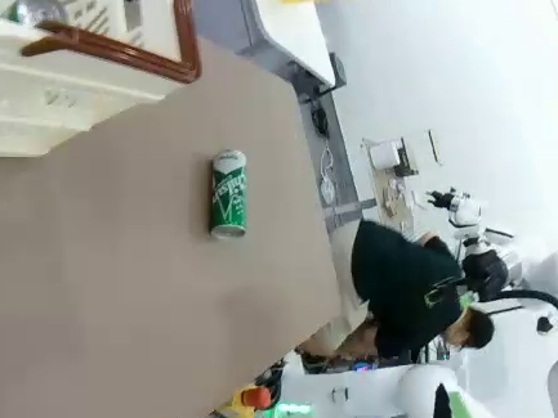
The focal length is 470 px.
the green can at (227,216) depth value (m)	0.66
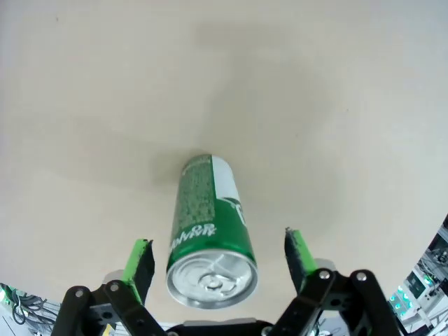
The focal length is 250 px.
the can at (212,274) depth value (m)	0.12
